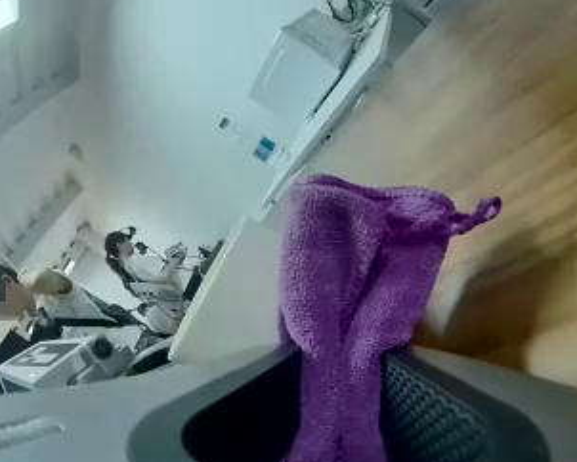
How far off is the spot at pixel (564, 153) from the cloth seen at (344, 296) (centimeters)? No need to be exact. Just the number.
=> 11
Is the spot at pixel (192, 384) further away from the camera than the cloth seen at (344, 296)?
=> no
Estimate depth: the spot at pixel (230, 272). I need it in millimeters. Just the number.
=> 116
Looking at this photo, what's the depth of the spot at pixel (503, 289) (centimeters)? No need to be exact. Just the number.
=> 9
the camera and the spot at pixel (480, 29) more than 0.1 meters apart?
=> yes
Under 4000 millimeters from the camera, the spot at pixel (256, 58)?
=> yes
